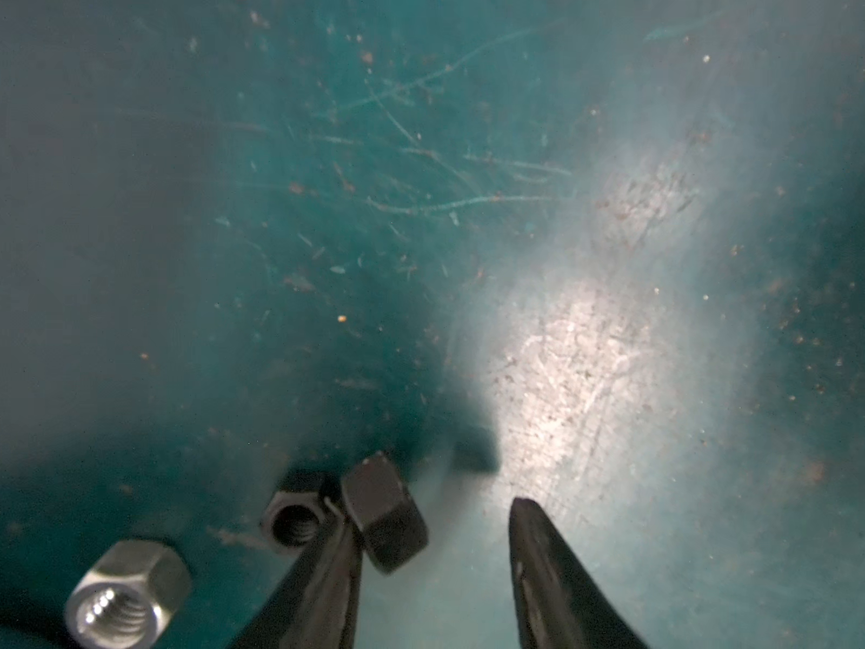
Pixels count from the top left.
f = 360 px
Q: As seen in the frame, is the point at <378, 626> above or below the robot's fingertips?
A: below
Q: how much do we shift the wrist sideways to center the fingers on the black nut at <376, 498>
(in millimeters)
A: left: 15
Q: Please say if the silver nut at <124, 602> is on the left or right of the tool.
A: left
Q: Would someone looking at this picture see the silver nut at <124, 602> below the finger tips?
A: yes
